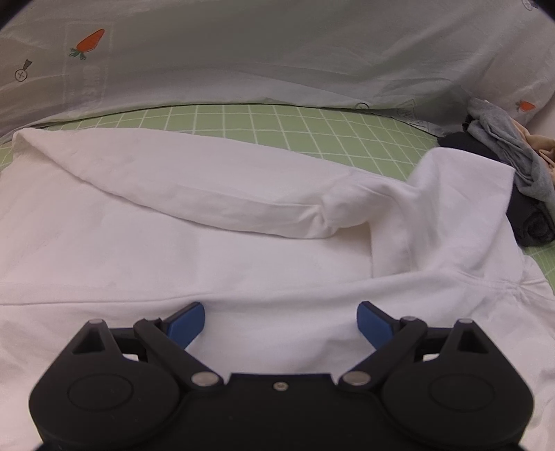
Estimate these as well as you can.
The spot at pixel column 389, row 229 is at a depth of 0.182m.
Depth-wise, of the spot at pixel column 450, row 69 and the spot at pixel column 315, row 274, the nearer is the spot at pixel column 315, row 274.
The photo places the spot at pixel column 346, row 351 at a depth of 0.140m.
The range from the camera to the spot at pixel column 363, row 313 is 0.122m.
Ranking the spot at pixel column 315, row 331 and the spot at pixel column 401, row 351 by depth, the farther comes out as the spot at pixel column 315, row 331.
As the crow flies, the spot at pixel column 315, row 274 to the spot at pixel column 315, row 331 is 0.058m.
